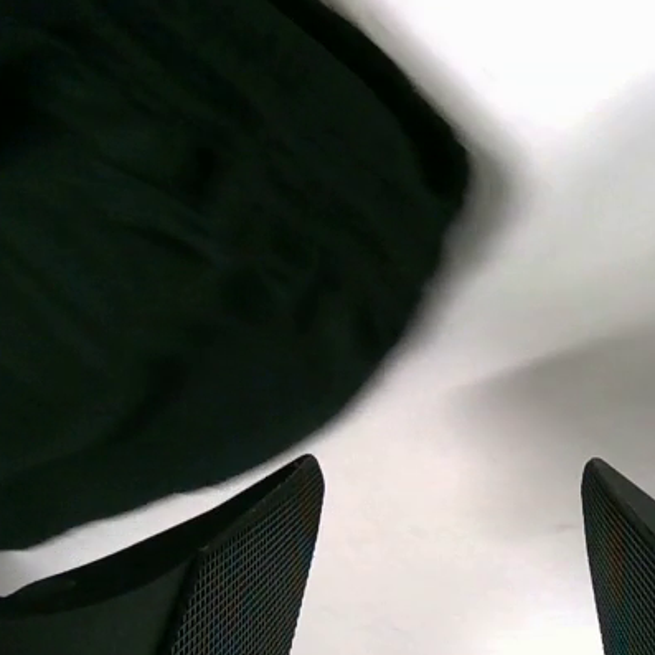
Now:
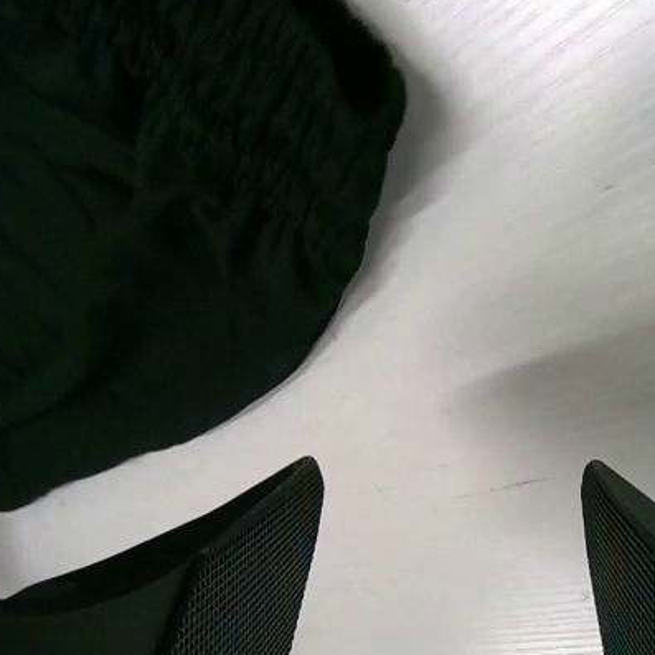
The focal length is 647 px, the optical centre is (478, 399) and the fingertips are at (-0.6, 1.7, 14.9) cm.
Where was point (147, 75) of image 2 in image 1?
[221, 148]
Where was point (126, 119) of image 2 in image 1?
[195, 189]
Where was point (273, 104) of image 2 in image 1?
[345, 176]
